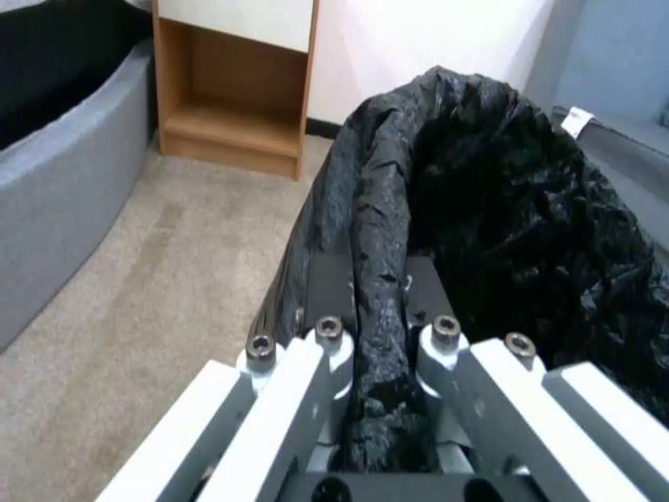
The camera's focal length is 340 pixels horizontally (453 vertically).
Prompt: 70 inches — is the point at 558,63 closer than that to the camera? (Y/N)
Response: Y

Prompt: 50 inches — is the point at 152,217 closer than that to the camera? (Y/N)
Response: Y

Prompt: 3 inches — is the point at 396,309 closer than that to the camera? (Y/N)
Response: N

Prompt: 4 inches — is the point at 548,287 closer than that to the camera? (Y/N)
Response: N

